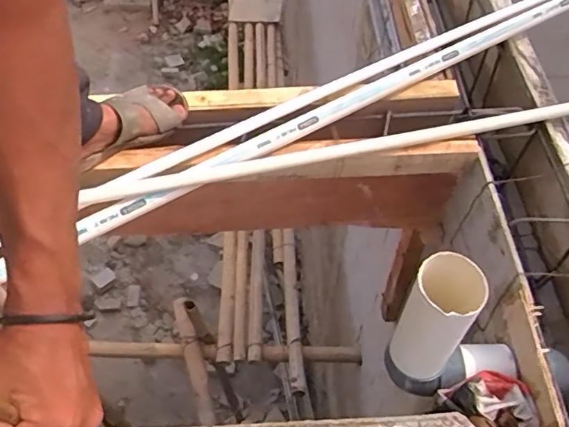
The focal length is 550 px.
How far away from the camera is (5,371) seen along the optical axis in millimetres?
322

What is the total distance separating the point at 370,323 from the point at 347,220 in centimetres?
115.8

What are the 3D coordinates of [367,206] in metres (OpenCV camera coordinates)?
(0.163, -0.014, 1.089)

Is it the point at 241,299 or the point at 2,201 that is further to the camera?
the point at 241,299

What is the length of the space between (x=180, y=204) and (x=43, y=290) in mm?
698

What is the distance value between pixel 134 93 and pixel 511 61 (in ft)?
2.399

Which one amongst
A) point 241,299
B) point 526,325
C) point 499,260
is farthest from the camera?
point 241,299

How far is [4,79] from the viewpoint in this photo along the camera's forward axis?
0.994ft

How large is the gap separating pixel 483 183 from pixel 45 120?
75.3 cm

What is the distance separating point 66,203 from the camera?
0.351 m

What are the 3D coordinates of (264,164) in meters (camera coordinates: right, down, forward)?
(-0.032, -0.079, 0.892)

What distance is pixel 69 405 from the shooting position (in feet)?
1.082

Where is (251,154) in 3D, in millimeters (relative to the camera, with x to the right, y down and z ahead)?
(-53, -95, 889)

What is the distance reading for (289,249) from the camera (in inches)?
103.51

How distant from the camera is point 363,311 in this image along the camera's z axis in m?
2.262

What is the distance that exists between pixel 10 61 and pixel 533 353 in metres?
0.701

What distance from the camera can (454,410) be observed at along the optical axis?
73.0 centimetres

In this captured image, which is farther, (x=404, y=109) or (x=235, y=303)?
(x=235, y=303)

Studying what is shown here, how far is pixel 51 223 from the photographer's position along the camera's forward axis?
0.343 meters

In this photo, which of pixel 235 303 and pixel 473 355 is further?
pixel 235 303

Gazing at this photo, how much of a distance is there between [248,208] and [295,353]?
1456 millimetres

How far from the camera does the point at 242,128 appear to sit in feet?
3.237

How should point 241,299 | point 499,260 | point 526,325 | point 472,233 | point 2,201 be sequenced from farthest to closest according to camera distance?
1. point 241,299
2. point 472,233
3. point 499,260
4. point 526,325
5. point 2,201
